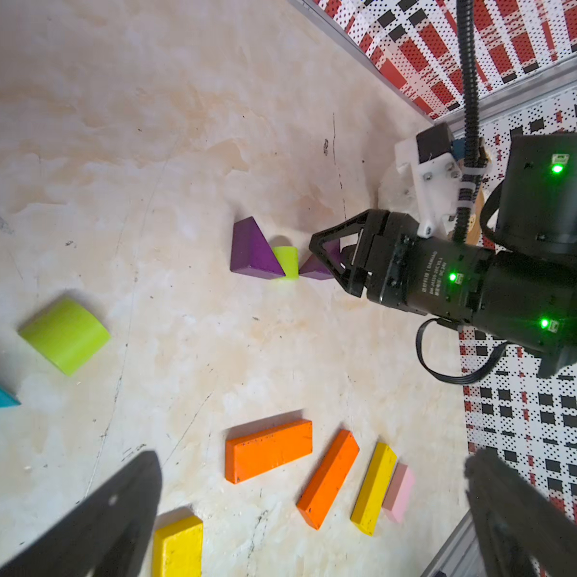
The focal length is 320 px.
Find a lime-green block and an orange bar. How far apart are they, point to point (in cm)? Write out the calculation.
Lime-green block: pixel (66, 333), depth ≈ 18.7 cm
Orange bar: pixel (261, 451), depth ≈ 27.9 cm
Gap in the image plane ≈ 14.6 cm
Depth gap = 27.9 - 18.7 = 9.2 cm
Total distance = √(gap in the image plane² + depth gap²) = √(14.6² + 9.2²) = 17.3 cm
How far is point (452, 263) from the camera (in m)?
0.231
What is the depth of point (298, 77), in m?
0.375
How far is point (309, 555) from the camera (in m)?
0.325
